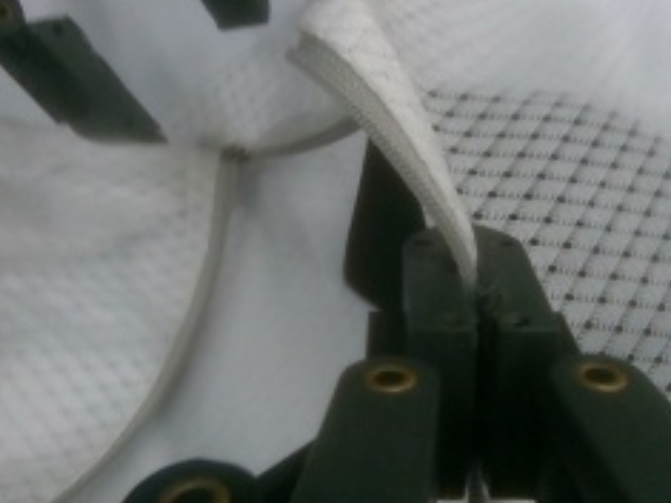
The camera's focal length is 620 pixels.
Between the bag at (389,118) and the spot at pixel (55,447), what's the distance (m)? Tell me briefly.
~0.137 m

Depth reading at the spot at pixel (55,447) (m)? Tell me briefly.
0.179 m, roughly.

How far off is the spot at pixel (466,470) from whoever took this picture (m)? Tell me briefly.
0.080 m, roughly.

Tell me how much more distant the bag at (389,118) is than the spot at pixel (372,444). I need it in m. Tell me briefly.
0.041 m, approximately.

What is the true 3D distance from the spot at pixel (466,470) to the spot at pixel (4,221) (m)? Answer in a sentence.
It comes to 0.179 m.

